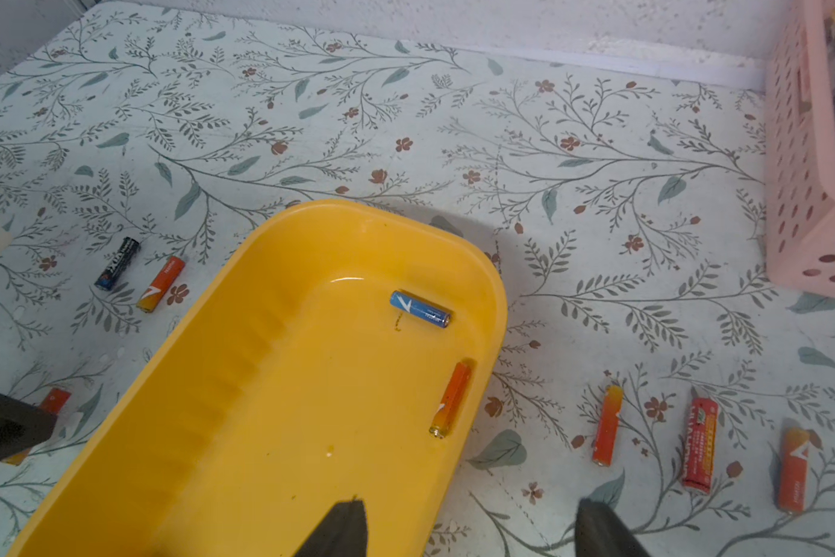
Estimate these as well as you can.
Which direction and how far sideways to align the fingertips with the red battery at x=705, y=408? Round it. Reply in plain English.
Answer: Compared with the fingertips, the red battery at x=705, y=408 sits off to the side by 13 centimeters right.
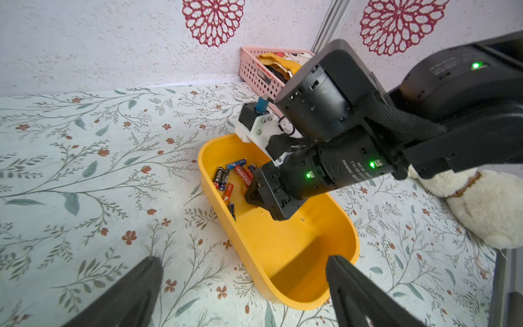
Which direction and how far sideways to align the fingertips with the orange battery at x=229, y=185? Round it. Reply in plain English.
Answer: Compared with the fingertips, the orange battery at x=229, y=185 sits off to the side by 3 centimeters left.
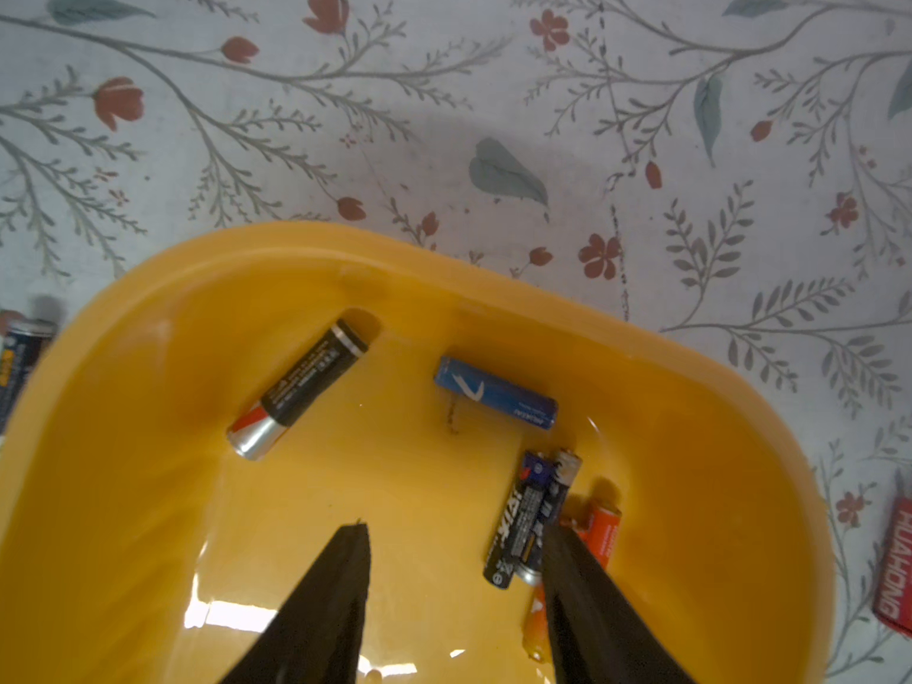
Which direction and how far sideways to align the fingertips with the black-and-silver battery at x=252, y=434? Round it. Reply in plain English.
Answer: Compared with the fingertips, the black-and-silver battery at x=252, y=434 sits off to the side by 6 centimeters left.
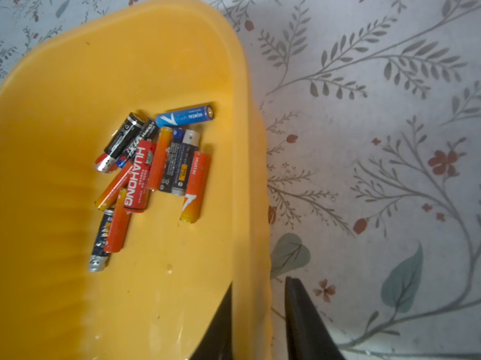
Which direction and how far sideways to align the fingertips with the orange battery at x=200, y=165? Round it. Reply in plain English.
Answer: Compared with the fingertips, the orange battery at x=200, y=165 sits off to the side by 4 centimeters left.
